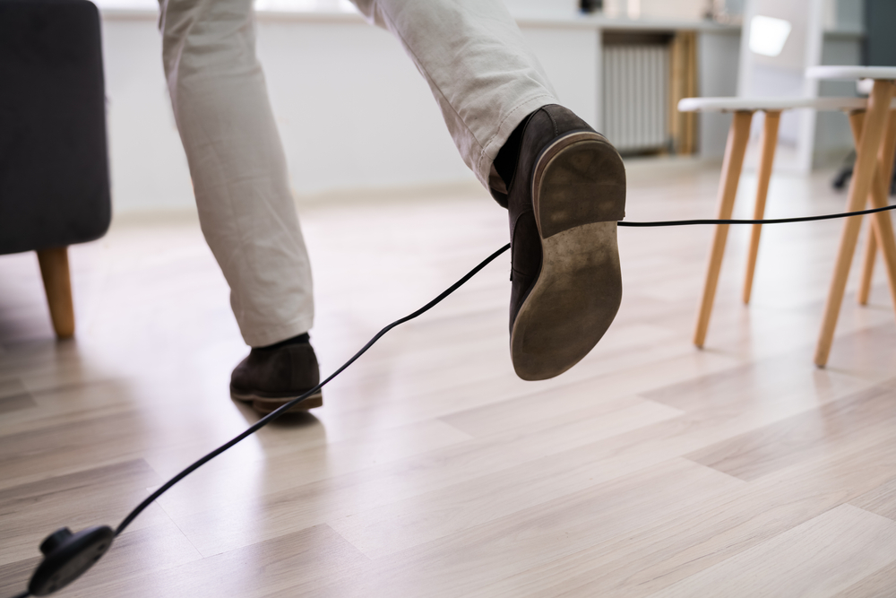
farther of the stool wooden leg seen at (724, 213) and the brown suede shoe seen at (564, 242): The stool wooden leg.
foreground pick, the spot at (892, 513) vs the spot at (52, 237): The spot at (892, 513).
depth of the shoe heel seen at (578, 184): 1.28 m.
